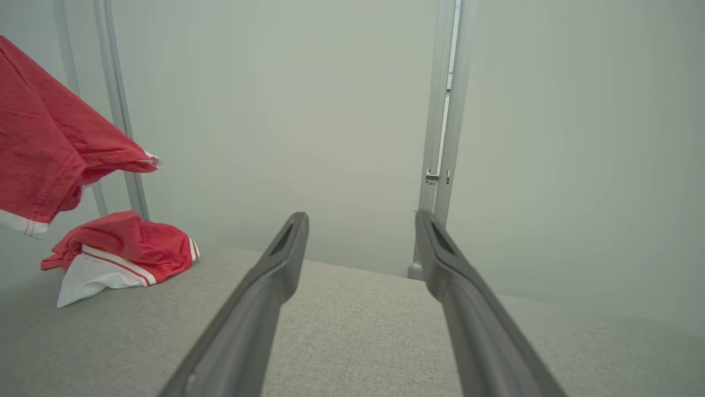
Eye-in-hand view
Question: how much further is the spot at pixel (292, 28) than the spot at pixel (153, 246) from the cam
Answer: about 0.244 meters

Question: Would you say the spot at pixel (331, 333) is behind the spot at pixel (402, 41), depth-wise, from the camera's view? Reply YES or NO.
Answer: NO

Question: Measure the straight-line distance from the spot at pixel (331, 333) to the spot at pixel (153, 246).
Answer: about 0.323 meters

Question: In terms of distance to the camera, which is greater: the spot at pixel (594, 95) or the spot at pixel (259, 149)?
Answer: the spot at pixel (259, 149)

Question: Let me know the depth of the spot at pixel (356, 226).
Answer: about 0.762 meters

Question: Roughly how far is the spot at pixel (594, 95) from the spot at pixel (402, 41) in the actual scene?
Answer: about 0.413 meters

